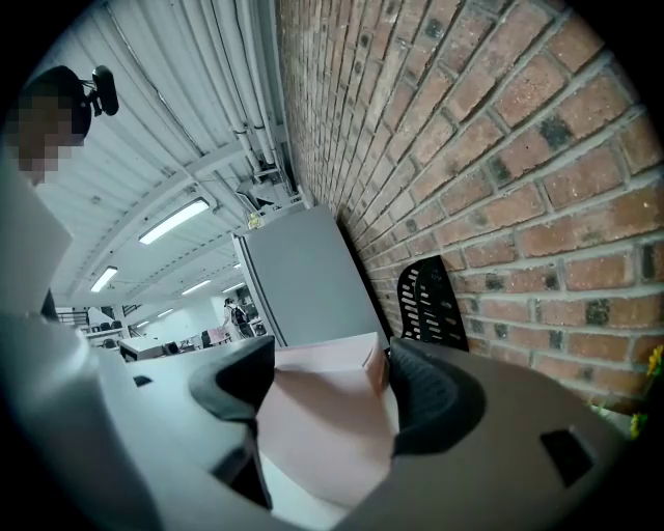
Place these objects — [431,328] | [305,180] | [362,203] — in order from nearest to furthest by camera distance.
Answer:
1. [431,328]
2. [362,203]
3. [305,180]

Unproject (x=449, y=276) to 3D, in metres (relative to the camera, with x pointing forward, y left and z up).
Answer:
(0.326, -0.289, -0.031)

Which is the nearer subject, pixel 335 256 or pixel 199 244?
pixel 335 256

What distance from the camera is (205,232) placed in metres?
2.646

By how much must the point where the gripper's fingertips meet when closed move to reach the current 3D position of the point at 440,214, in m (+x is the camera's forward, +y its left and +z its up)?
(0.183, -0.244, 0.160)

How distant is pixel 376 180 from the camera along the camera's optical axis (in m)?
0.453

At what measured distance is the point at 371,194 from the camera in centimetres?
50.7

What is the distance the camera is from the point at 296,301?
0.748m

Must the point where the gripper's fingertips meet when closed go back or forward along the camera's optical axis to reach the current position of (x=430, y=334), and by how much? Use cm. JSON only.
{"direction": "forward", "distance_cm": 20.5}

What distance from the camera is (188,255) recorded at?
2.912 m

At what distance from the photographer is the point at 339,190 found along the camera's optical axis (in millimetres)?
759

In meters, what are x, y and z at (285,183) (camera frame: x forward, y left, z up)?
(1.899, 0.594, 1.068)

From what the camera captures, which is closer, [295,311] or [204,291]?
[295,311]

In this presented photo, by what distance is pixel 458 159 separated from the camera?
19.5 cm

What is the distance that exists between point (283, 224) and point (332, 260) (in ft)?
1.047

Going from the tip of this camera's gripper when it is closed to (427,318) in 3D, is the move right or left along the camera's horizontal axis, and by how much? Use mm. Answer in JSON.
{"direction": "right", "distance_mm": 231}

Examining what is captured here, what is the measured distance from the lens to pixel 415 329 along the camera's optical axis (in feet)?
1.268

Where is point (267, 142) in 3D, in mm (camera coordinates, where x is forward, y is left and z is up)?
(1190, 594, 1133)

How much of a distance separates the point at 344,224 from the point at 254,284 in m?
0.603

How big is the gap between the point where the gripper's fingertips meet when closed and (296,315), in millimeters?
685

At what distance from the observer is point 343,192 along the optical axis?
719 millimetres

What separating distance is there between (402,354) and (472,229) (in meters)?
0.297

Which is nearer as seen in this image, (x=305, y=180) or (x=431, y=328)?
(x=431, y=328)

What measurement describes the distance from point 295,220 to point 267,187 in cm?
151.0

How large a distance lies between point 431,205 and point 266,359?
39.2 cm

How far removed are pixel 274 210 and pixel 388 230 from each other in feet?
3.983

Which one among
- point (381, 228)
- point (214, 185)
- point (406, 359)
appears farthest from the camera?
point (214, 185)
